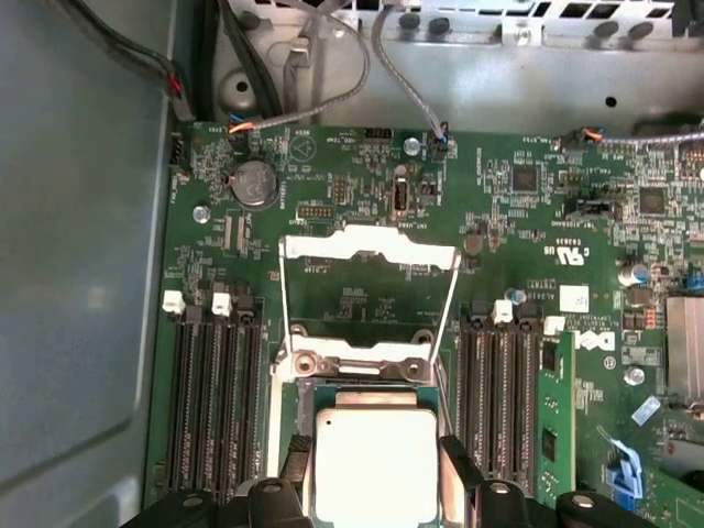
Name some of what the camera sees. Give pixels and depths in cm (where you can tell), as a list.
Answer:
- green circuit board (352,165): 19.9 cm
- cpu cover (369,251)

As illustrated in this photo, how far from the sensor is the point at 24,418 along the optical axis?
0.121 metres

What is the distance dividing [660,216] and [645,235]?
0.012 m

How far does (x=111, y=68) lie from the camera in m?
0.154

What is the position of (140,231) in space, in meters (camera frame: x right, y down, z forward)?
(-0.089, -0.016, 0.181)

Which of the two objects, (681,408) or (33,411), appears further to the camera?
(681,408)

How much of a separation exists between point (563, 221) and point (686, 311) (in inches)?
2.41

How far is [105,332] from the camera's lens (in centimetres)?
15.8

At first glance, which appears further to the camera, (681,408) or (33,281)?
(681,408)

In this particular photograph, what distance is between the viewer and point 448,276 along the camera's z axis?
7.63 inches

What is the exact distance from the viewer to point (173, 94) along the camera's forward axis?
0.182 meters

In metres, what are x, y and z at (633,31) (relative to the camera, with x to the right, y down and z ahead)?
(0.141, -0.119, 0.216)

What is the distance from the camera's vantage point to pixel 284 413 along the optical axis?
0.617ft

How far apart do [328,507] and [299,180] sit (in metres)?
0.133

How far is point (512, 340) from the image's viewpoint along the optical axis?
0.186 metres

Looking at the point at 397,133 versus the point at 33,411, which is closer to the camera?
the point at 33,411

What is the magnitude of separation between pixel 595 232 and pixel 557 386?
7.4cm

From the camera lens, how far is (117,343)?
0.547 feet
